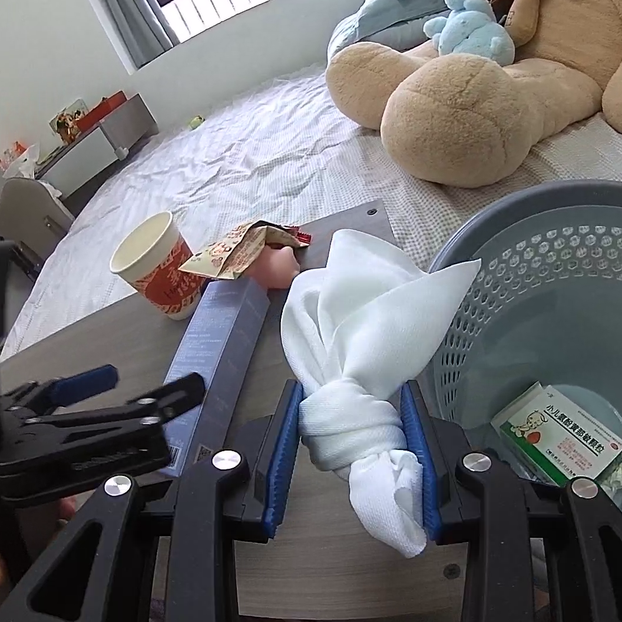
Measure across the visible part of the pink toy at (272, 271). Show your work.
Physical span ≈ 3.6 cm
Opposite edges: (262, 287), (289, 247)
Span in the image = √((289 − 262)² + (287 − 247)²) = 48 px
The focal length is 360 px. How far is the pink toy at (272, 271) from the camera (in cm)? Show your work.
Distance = focal length × physical span / span in the image = 360 × 3.6 / 48 = 27.0 cm
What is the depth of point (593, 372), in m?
0.332
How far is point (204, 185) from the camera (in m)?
0.760
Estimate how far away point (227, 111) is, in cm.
124.1
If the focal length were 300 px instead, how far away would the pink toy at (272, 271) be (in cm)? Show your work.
Distance = focal length × physical span / span in the image = 300 × 3.6 / 48 = 22.5 cm
